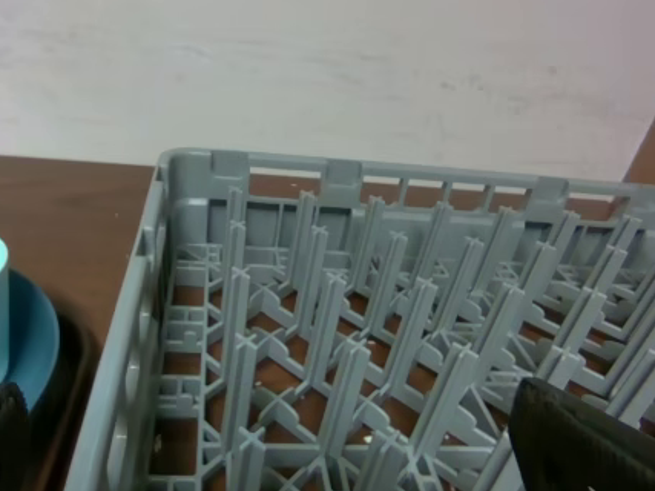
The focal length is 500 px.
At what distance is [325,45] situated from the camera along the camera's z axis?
55.6cm

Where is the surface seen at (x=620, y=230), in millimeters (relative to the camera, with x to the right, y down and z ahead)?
(262, -13, 488)

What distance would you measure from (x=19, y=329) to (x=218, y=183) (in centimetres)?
18.4

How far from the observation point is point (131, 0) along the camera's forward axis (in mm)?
489

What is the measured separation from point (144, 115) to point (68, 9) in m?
0.132

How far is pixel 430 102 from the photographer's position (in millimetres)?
618

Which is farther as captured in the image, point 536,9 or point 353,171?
point 536,9

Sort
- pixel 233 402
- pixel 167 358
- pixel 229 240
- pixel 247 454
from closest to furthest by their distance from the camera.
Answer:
pixel 247 454
pixel 233 402
pixel 167 358
pixel 229 240

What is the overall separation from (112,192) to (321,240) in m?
0.292

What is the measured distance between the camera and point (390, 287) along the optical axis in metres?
0.383

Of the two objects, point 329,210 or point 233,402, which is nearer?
point 233,402

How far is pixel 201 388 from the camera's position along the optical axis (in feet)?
0.948

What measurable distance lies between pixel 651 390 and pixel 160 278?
0.947ft

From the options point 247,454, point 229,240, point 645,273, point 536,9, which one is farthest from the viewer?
point 536,9

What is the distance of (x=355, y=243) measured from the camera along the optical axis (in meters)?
0.437

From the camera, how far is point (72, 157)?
1.831 ft

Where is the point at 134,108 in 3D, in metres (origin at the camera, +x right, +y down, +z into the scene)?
(-0.221, -0.158, 0.545)

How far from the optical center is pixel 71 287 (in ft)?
1.196

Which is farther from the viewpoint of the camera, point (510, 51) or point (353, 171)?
point (510, 51)

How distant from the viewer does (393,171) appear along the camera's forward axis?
428 mm

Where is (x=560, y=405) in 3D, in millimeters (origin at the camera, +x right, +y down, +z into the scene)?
(38, 26, 88)

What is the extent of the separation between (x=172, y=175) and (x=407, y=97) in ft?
1.120

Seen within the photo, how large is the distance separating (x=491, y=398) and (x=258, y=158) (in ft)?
0.783
